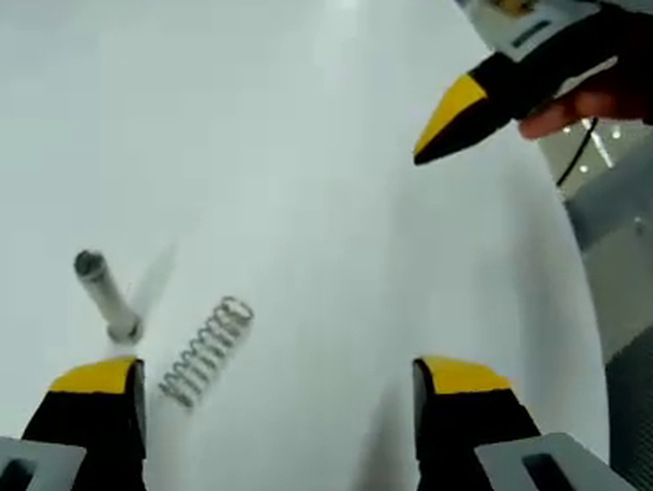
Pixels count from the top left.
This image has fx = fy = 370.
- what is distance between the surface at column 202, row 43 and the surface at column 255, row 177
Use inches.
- It comes to 7.6 in.
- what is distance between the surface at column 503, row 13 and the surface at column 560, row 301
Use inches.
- It comes to 210.4 in.
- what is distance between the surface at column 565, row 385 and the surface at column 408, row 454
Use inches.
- It comes to 4.3 in.
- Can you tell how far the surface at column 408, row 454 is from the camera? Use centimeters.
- 14.4 cm, roughly.
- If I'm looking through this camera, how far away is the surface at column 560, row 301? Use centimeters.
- About 21.3 cm.
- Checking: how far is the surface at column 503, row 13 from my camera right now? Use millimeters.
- Estimated at 3940 mm.
